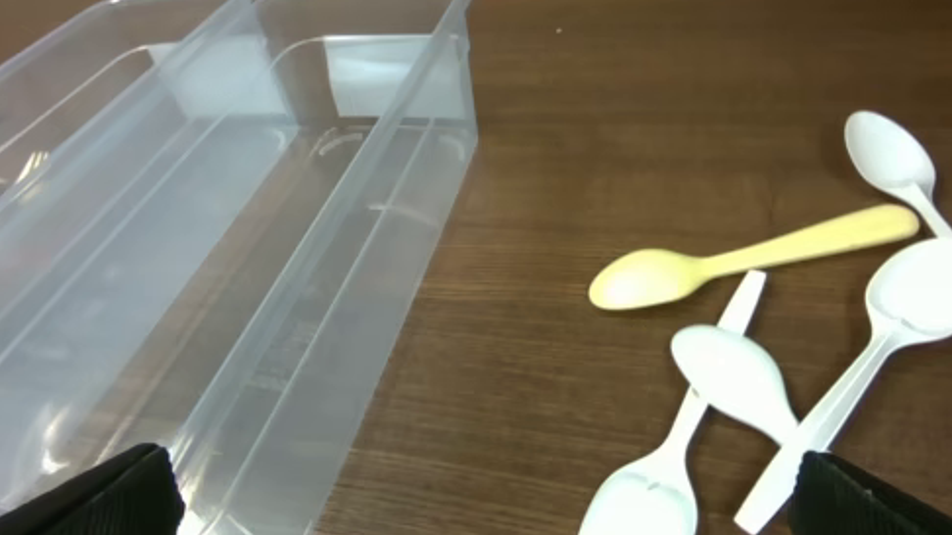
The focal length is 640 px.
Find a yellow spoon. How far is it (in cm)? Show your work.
Pixel: (653, 277)
Opposite edges: (590, 288), (918, 223)
Span in pixels = √((918 - 590)² + (288 - 223)²) = 334 px
Actual span ≈ 15.7 cm
Distance from the camera = focal length · actual span / span in pixels = 640 · 15.7 / 334 = 30.1 cm
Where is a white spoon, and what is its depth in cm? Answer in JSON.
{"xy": [888, 153], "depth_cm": 32.5}
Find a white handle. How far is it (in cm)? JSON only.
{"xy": [823, 424], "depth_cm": 23.2}
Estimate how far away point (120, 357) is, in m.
0.313
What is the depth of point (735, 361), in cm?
25.0
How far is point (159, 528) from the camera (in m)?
0.090
